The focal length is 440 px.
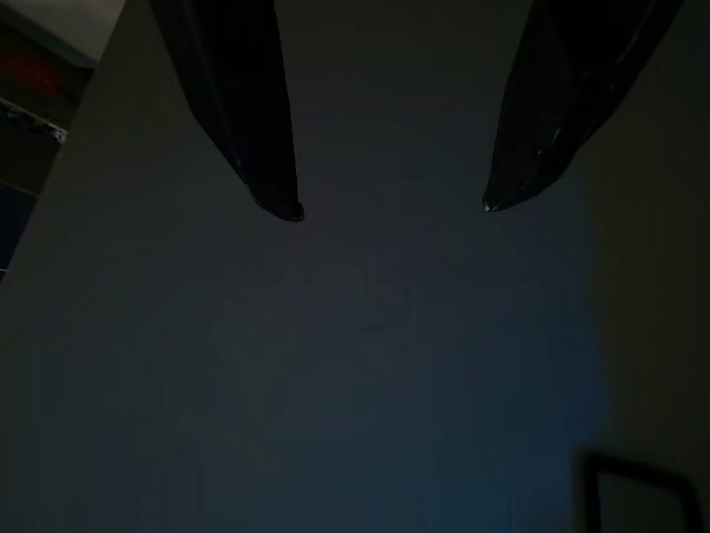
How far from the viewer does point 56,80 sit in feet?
3.191

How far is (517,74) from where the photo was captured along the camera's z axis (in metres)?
0.095

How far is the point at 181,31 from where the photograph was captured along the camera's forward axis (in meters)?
0.066

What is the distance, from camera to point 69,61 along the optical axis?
1.012 meters

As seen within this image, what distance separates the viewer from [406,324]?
0.263 meters

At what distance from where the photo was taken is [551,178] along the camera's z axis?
0.282 feet

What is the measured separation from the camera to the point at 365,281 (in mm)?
275

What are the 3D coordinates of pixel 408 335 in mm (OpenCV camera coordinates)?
(31, 38, 260)

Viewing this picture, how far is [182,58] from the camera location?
0.229 feet

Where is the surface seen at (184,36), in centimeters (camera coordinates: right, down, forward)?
(-2.6, -3.5, 6.6)

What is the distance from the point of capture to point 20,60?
925 millimetres
